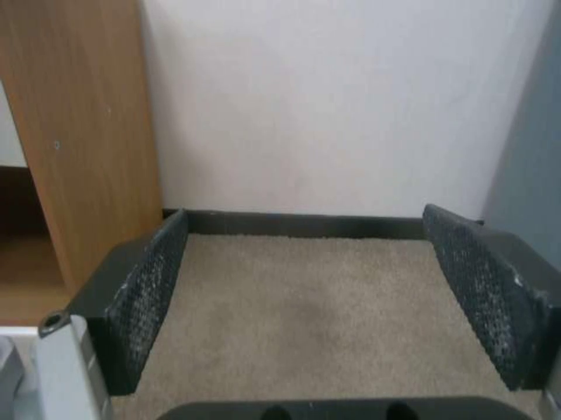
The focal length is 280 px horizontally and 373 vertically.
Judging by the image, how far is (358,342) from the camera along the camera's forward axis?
21.44 inches

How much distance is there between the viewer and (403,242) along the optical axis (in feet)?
2.598

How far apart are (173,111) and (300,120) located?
288mm

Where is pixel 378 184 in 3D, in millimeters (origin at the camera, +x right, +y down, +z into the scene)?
(257, -51, 727)

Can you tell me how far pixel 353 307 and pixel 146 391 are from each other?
1.342ft

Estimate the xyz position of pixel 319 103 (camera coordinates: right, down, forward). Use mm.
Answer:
(91, -183, 643)

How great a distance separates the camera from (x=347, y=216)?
755 mm

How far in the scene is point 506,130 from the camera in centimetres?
68.4

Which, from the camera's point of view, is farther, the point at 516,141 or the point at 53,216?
the point at 516,141

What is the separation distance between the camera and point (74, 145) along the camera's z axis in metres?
0.381

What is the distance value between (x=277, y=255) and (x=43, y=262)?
1.578ft

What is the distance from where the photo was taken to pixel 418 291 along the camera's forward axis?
0.660 m

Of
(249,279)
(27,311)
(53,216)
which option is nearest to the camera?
(53,216)

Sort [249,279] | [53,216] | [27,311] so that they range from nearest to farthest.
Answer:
[53,216] → [27,311] → [249,279]

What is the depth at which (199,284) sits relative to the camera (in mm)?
616

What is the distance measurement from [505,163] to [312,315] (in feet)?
1.872

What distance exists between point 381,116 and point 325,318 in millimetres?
370

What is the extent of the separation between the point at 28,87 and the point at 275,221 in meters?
0.528

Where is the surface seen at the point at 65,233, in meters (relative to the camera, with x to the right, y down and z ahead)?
(-0.283, 0.022, 0.371)

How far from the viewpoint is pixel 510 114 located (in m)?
0.668

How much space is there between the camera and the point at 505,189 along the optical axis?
690 millimetres

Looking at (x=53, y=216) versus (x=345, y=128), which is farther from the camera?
(x=345, y=128)

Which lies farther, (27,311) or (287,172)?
(287,172)
